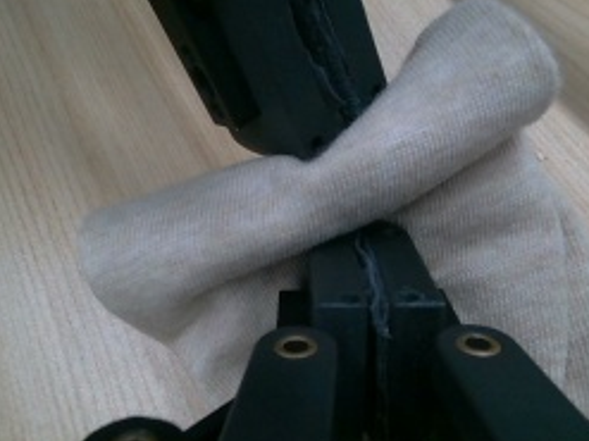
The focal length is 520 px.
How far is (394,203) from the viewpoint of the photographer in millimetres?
79

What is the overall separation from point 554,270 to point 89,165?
11.6 cm

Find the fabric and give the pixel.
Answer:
[330,201]

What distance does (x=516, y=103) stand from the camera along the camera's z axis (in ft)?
0.258

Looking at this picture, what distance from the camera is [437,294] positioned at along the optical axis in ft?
0.213

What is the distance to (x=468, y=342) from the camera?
61 millimetres

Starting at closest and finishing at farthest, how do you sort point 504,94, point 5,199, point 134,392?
1. point 504,94
2. point 134,392
3. point 5,199

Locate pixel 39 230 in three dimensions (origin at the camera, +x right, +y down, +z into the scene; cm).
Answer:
(-6.5, 0.2, 13.3)

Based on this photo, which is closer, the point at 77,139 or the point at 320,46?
the point at 320,46

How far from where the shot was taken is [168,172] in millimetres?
139

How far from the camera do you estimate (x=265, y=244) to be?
0.268ft

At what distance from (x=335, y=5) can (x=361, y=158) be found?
0.026 meters

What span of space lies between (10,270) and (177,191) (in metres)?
0.070

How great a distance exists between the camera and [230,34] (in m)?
0.078

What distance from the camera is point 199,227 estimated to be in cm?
8.2

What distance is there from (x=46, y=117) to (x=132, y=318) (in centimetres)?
9.4

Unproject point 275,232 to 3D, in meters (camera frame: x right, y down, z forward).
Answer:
(-0.003, 0.002, 0.082)

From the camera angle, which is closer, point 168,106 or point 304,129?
point 304,129
